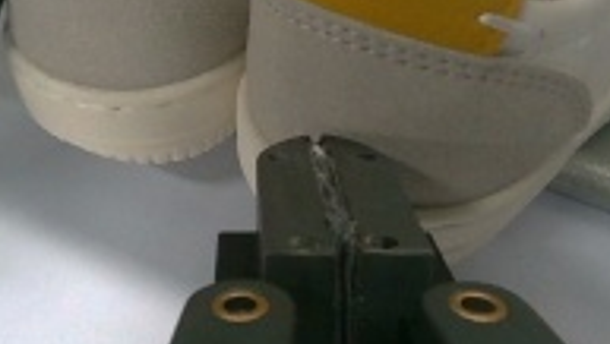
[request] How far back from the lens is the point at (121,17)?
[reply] Approximately 12.4 cm
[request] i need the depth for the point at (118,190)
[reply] Approximately 17.0 cm
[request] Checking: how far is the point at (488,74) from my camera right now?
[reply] Approximately 10.7 cm
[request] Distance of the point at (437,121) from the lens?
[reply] Approximately 9.4 cm
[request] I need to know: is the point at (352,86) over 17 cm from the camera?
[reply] No
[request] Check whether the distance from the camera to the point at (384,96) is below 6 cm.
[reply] No
